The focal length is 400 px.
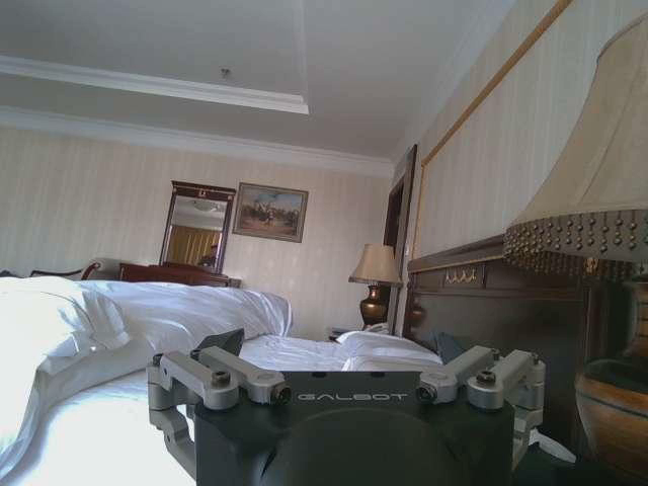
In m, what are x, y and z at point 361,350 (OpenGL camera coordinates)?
(0.202, -0.503, -1.886)

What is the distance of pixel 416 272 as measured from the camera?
2.577 meters

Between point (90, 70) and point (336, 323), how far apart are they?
346.7 cm

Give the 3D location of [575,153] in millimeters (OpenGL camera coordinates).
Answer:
(332, 119, -510)

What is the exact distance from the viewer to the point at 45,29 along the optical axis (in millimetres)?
3081

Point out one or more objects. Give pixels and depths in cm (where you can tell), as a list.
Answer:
- bed (304, 353)
- fringed lampshade (593, 192): 43.2 cm

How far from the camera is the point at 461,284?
1.763 m

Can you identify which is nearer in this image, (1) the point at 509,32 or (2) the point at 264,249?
(1) the point at 509,32

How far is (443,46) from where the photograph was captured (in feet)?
8.117

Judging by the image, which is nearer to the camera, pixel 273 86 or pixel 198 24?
pixel 198 24

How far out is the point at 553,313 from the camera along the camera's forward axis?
104.8 cm

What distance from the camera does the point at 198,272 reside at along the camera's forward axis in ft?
13.328

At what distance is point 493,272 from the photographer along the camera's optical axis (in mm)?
1450

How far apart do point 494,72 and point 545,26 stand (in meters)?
0.438

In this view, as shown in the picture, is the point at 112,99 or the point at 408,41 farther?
the point at 112,99

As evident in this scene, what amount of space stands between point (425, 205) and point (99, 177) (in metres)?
3.760

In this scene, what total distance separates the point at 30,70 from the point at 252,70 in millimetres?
2141

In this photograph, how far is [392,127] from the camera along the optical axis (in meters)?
3.735
